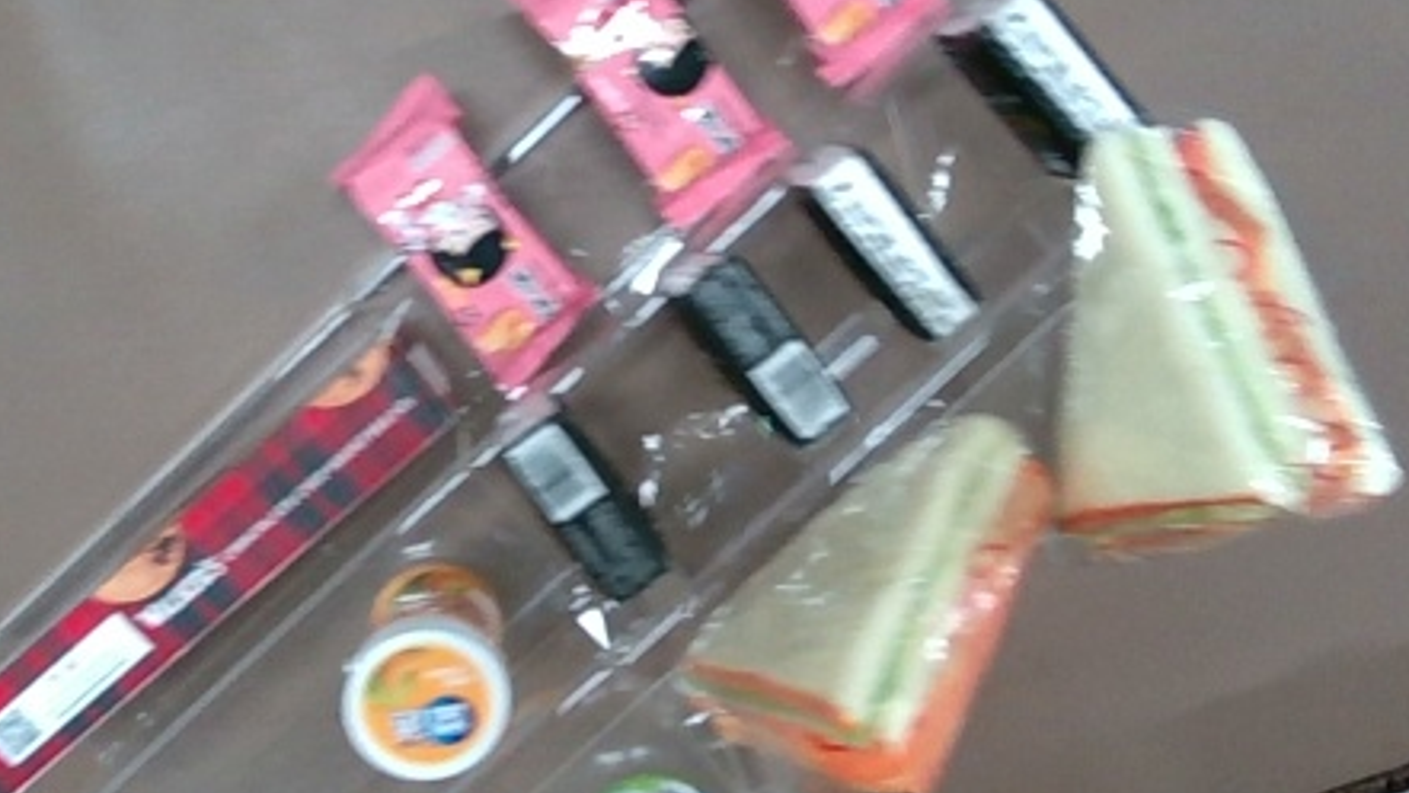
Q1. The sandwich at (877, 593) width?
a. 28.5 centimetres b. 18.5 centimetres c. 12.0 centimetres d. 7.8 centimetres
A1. d. 7.8 centimetres

